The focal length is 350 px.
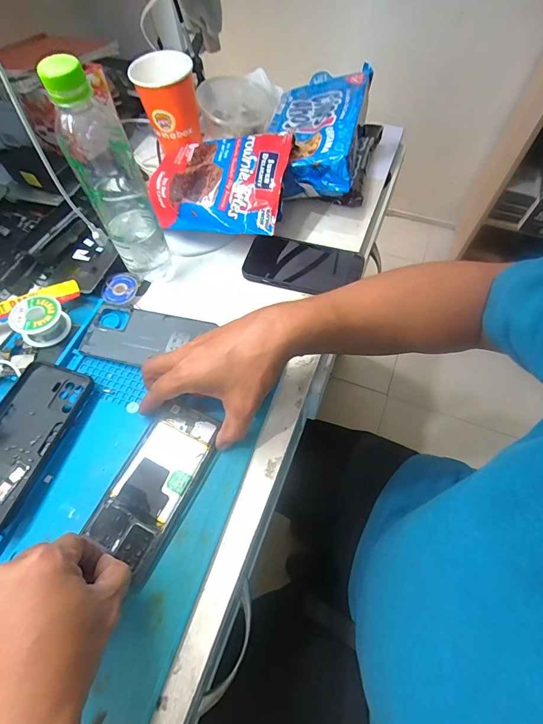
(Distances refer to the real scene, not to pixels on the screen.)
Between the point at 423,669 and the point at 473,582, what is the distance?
0.237ft

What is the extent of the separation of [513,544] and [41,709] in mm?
296

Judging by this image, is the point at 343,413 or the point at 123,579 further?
the point at 343,413

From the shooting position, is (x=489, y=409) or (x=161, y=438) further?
(x=489, y=409)

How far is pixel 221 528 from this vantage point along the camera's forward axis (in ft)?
1.078

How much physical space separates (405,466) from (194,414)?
323mm

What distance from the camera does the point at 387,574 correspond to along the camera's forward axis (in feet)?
1.095

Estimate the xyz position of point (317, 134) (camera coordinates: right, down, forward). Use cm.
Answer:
(6.2, -30.2, 46.9)

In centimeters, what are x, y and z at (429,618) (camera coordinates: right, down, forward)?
(12.1, 19.7, 27.1)

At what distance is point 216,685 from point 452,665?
22.1 cm

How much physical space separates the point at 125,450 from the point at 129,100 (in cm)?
62.0

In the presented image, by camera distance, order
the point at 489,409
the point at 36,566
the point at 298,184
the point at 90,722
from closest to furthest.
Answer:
the point at 36,566
the point at 90,722
the point at 298,184
the point at 489,409

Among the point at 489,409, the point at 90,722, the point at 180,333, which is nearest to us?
the point at 90,722

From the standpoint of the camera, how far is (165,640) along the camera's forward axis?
290 millimetres

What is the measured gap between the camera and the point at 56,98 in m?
0.283

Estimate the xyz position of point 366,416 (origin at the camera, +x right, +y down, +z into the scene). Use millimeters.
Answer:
(312, 178, 1163)

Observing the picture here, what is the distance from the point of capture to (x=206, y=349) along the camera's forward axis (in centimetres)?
31.0

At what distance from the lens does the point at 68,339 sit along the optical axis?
0.423 meters

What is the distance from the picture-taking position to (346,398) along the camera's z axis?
115.6 cm

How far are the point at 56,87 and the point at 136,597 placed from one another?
0.420 metres

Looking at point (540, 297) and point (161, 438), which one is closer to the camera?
point (540, 297)

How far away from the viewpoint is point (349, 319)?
0.317 meters

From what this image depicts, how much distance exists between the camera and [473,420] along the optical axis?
1.108 meters
